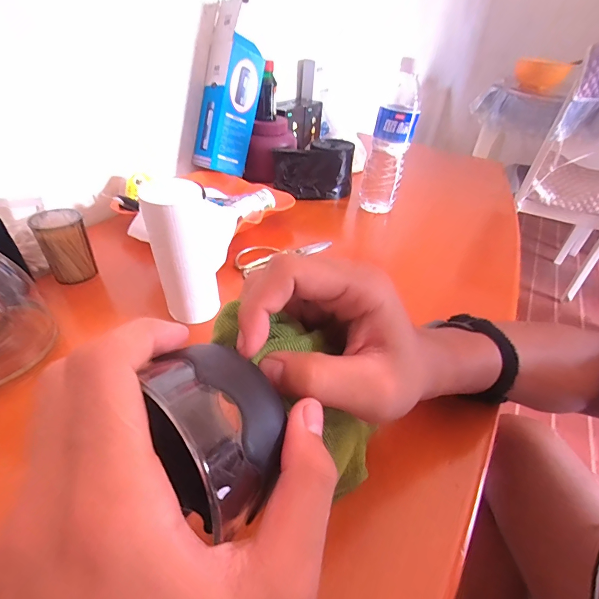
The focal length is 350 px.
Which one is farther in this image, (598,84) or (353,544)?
(598,84)

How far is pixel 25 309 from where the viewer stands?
313mm

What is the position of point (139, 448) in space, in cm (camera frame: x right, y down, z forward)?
(-4.6, 4.3, 10.1)

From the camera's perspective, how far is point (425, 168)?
1.008 metres

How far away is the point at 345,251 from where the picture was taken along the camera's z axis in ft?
2.312

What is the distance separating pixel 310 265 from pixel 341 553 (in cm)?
26.8

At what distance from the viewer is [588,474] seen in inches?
15.66

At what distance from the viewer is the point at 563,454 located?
0.399m

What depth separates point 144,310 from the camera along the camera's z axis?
49.0 cm

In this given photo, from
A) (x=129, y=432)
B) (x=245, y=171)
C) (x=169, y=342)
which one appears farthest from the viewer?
(x=245, y=171)

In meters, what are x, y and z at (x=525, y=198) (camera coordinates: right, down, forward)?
(0.980, -0.435, 1.509)

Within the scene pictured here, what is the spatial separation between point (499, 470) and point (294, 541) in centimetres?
42.0

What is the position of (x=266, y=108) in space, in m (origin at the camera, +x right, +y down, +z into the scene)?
(-0.063, -0.364, 0.666)

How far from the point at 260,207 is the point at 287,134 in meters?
0.278

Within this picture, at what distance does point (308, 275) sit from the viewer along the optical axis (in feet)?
0.513

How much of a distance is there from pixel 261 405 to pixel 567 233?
2585 mm

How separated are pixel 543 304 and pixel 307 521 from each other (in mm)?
1905

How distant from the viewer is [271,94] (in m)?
0.652

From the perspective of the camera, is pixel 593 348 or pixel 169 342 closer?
pixel 169 342

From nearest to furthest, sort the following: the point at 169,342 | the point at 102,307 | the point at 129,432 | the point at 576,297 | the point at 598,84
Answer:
the point at 129,432 < the point at 169,342 < the point at 102,307 < the point at 598,84 < the point at 576,297

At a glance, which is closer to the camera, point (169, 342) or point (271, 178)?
point (169, 342)

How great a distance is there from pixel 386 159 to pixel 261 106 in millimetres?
265

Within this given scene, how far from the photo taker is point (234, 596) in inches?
3.90
